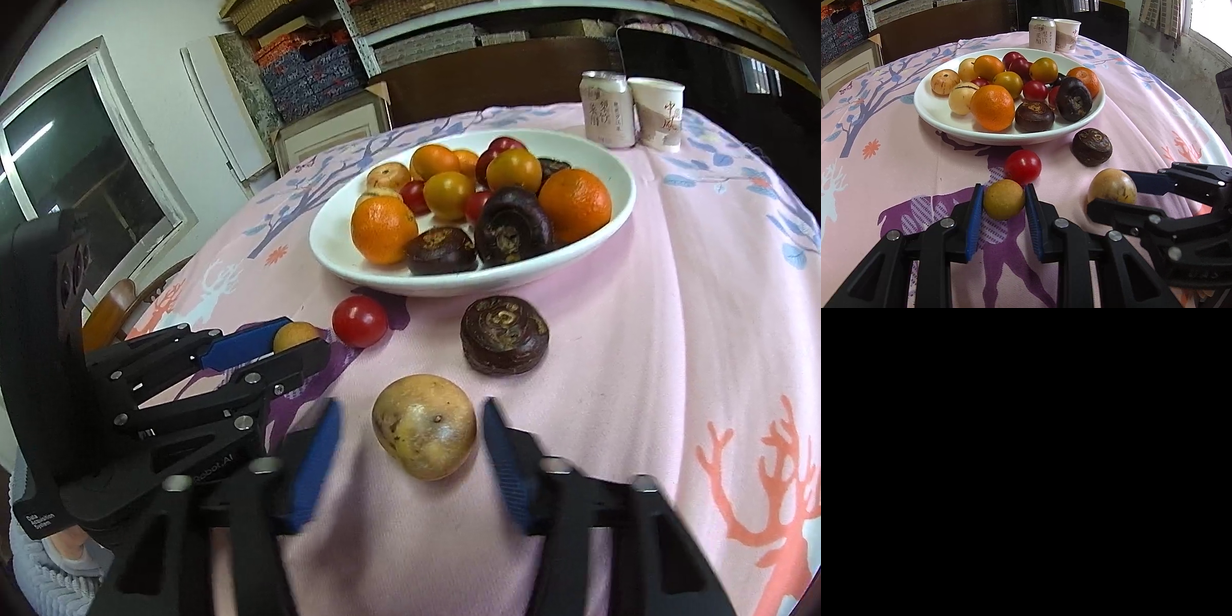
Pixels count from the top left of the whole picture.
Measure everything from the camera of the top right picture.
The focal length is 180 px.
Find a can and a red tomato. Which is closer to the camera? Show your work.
Can: at (1042, 34), depth ≈ 34.4 cm
Red tomato: at (1023, 166), depth ≈ 13.8 cm
Comparison: 13.8 < 34.4
Closer: red tomato
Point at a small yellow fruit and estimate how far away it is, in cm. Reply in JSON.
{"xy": [1004, 199], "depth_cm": 11.0}
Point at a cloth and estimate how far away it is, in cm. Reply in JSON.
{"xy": [889, 181], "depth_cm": 16.0}
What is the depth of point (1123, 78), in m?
0.277
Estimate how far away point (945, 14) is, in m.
0.819
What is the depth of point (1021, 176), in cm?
13.8
